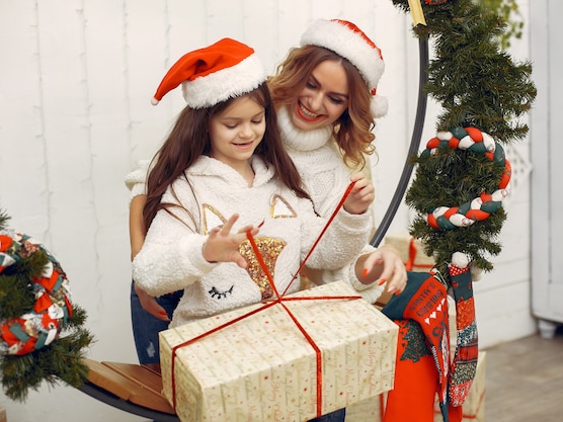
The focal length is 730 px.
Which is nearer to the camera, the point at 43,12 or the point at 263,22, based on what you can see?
the point at 43,12

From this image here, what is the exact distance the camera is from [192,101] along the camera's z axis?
1371 millimetres

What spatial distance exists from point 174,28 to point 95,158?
1.45ft

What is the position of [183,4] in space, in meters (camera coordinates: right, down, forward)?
(-0.28, -0.60, 2.12)

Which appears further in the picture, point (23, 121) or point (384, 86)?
point (384, 86)

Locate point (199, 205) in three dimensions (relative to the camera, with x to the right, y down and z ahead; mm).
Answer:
(-153, -10, 1367)

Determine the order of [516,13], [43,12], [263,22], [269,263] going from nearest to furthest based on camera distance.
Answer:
[269,263], [43,12], [263,22], [516,13]

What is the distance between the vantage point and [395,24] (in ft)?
8.58

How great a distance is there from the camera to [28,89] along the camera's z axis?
191cm

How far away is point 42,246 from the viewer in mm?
1075

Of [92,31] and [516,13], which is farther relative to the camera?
[516,13]

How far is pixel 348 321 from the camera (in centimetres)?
120

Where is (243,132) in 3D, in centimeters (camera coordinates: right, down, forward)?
(-7, -15, 136)

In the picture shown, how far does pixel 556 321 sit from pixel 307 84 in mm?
1970

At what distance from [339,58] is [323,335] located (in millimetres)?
647

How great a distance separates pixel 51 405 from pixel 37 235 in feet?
1.62

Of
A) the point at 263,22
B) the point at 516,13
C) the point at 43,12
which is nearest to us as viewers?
the point at 43,12

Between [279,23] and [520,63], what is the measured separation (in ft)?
3.38

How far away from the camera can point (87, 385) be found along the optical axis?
3.86 ft

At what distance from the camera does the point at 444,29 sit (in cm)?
148

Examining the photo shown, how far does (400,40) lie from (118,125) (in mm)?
1131

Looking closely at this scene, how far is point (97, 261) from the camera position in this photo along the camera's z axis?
2.07 meters

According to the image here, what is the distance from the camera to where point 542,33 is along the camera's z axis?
9.29 feet
